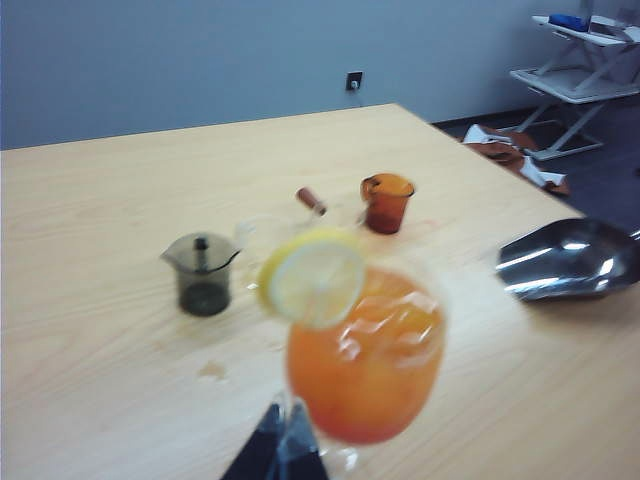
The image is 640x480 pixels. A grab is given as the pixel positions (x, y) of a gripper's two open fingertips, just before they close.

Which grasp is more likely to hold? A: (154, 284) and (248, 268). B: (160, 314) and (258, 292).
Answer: A

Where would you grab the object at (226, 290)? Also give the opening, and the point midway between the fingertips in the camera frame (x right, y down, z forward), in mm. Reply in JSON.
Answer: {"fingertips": [[153, 275], [249, 270]], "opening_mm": 89, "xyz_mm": [-122, 31, 441]}

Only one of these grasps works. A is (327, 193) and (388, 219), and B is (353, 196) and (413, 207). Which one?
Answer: B

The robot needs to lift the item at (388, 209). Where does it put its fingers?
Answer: [[350, 195], [416, 210]]

